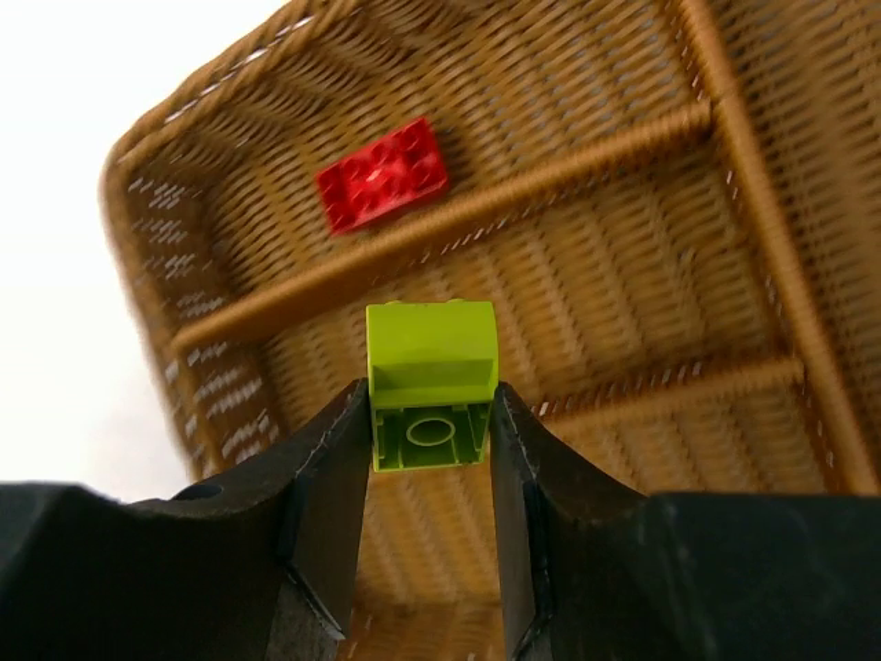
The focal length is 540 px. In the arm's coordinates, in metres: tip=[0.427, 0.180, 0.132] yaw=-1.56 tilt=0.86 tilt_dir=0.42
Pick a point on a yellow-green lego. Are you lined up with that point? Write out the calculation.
Yellow-green lego: at (432, 351)
Where the gripper would land, going straight down: (432, 395)
Gap right in the image ≈ 0.008 m
Gap up in the image ≈ 0.015 m
Image right, in the arm's axes = (cos(yaw), sin(yaw)) = (cos(-1.56), sin(-1.56)) = (0.011, -1.000)
Image up, in the arm's axes = (-sin(yaw), cos(yaw)) = (1.000, 0.011)
Move = gap right · image right + gap up · image up = 0.008 · (0.011, -1.000) + 0.015 · (1.000, 0.011) = (0.015, -0.008) m
Target = tip + move = (0.427, 0.180) + (0.015, -0.008) = (0.442, 0.172) m
Distance to move = √(0.015² + (-0.008)²) = 0.017 m
Lined up (within 0.02 m)? 0.017 < 0.02, so yes
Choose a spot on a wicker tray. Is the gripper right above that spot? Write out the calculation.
Wicker tray: at (662, 207)
Where the gripper would land, going straight down: (432, 395)
Gap right in the image ≈ 0.050 m
Gap up in the image ≈ 0.059 m
Image right, in the arm's axes = (cos(yaw), sin(yaw)) = (cos(-1.56), sin(-1.56)) = (0.011, -1.000)
Image up, in the arm's axes = (-sin(yaw), cos(yaw)) = (1.000, 0.011)
Move = gap right · image right + gap up · image up = 0.050 · (0.011, -1.000) + 0.059 · (1.000, 0.011) = (0.060, -0.049) m
Target = tip + move = (0.427, 0.180) + (0.060, -0.049) = (0.487, 0.131) m
Distance to move = √(0.060² + (-0.049)²) = 0.077 m
Lined up (within 0.02 m)? 0.077 ≥ 0.02, so no
